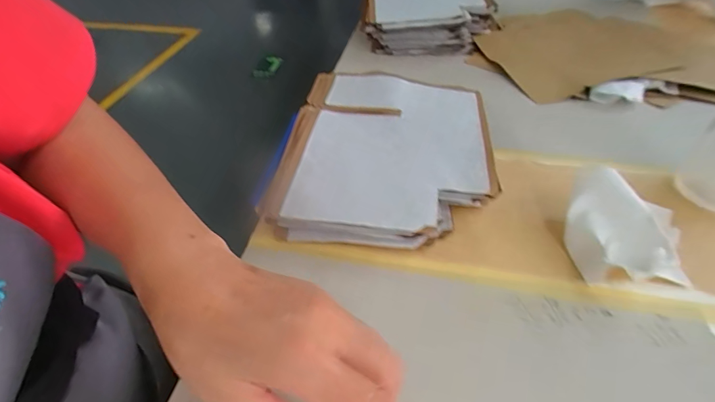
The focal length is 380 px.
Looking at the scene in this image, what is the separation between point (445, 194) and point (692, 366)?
210 millimetres

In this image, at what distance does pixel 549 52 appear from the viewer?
2.205 ft

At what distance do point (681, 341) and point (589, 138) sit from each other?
285mm

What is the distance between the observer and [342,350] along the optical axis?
176 millimetres

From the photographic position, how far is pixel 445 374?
0.254 m

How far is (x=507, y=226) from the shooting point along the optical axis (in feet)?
1.148

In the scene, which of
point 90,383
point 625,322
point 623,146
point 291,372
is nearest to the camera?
point 291,372

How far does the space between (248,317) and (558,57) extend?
0.715 metres

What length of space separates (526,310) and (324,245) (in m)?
0.170

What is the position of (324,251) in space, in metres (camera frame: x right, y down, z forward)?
(-0.029, 0.045, 0.332)

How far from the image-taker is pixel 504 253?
32.5 cm

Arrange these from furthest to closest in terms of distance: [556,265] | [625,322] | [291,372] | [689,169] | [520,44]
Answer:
[520,44] > [689,169] > [556,265] > [625,322] > [291,372]

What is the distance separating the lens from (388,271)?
31.4 cm

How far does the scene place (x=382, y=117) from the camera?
0.422 metres

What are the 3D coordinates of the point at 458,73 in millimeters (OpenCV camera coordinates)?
(155, -196, 582)

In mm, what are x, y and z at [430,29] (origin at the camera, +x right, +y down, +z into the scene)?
(110, -257, 567)

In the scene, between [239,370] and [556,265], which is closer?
[239,370]

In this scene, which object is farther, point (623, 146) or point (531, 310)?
point (623, 146)

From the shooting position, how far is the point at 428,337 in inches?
10.80

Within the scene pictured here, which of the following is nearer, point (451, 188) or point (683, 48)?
point (451, 188)

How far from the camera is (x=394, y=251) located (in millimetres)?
327

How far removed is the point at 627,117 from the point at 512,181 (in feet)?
0.707

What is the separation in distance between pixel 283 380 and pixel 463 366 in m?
0.147
